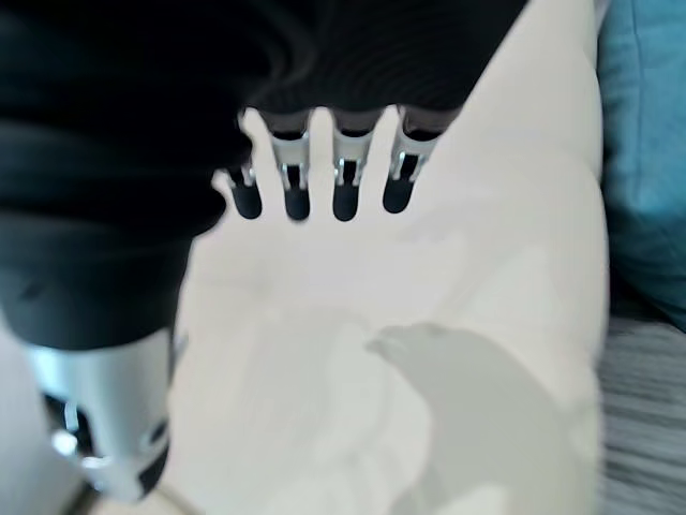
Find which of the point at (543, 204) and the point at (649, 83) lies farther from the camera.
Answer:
The point at (649, 83) is the farther one.
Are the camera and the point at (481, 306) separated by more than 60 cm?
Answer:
no
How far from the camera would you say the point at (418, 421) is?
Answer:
Depth: 23.1 cm.
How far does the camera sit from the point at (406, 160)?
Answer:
It's about 12.9 cm away.
